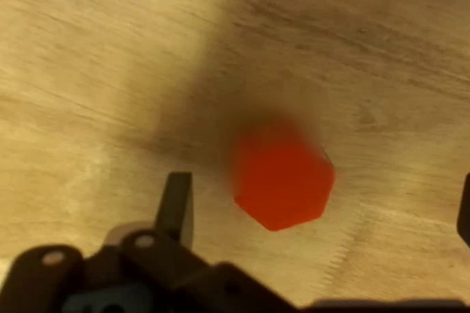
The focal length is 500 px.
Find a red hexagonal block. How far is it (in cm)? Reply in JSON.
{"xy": [283, 169], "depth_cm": 18.6}
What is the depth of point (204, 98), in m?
0.200
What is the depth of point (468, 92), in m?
0.209
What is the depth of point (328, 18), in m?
0.192
